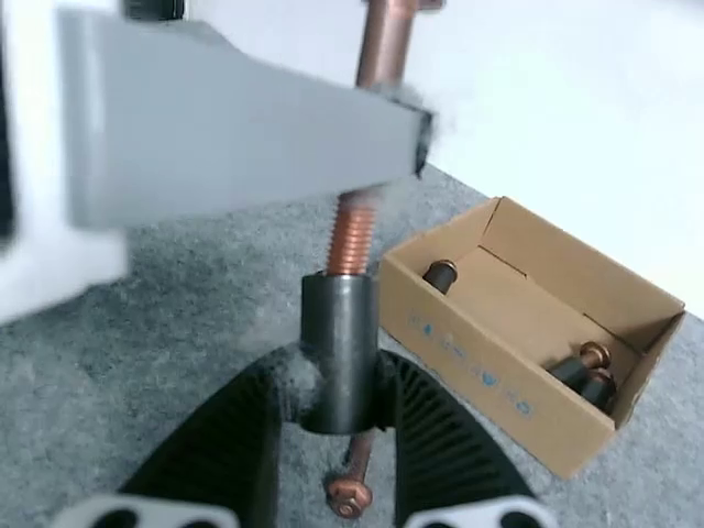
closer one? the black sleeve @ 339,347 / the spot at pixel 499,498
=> The spot at pixel 499,498
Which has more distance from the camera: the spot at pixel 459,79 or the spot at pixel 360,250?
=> The spot at pixel 459,79
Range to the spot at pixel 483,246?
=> 42.6 centimetres
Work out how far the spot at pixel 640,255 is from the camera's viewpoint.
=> 43.8 centimetres
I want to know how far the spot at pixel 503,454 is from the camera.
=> 8.9 centimetres
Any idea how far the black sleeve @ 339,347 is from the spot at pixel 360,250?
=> 2.3 centimetres
